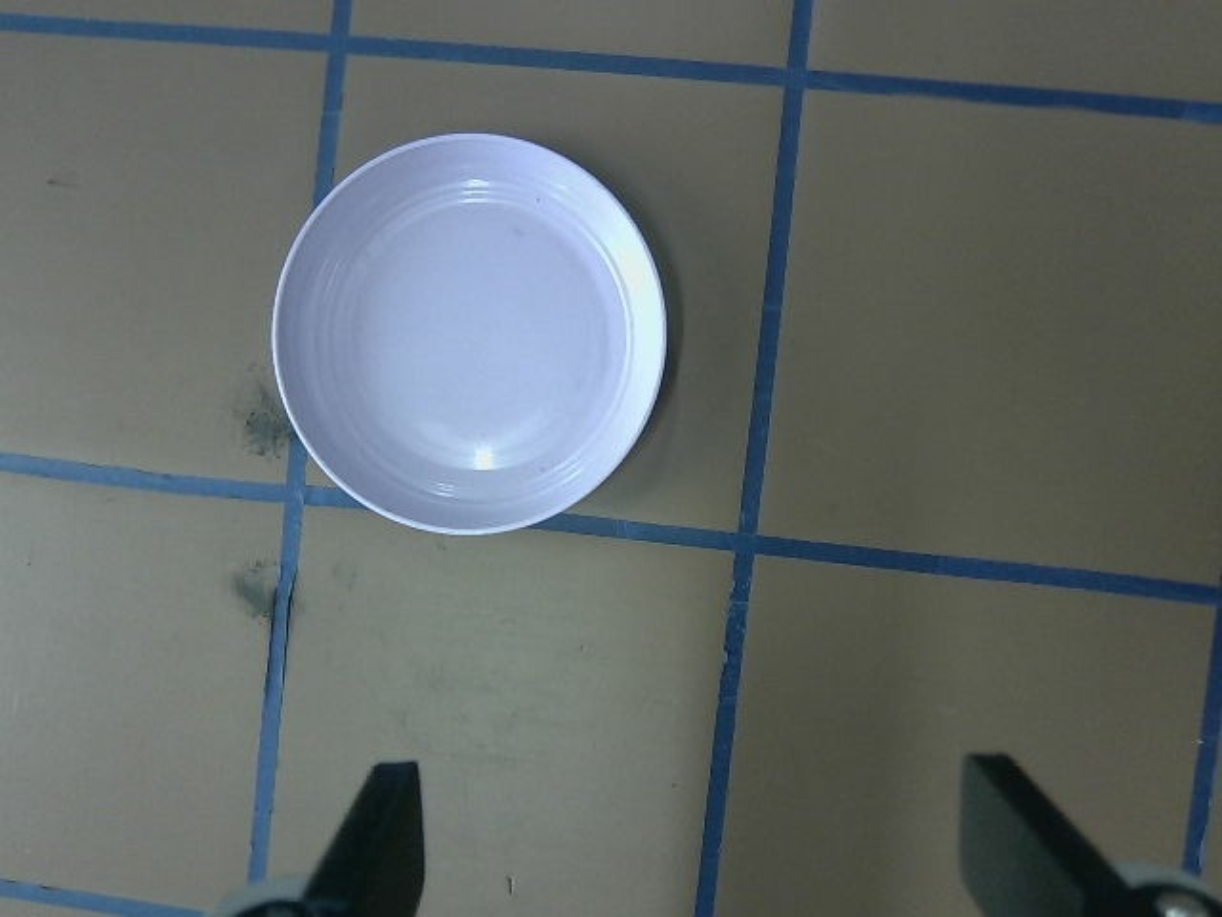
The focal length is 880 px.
Width of the lavender plate at <468, 333> please. In millimetres, please.
About 199 millimeters.
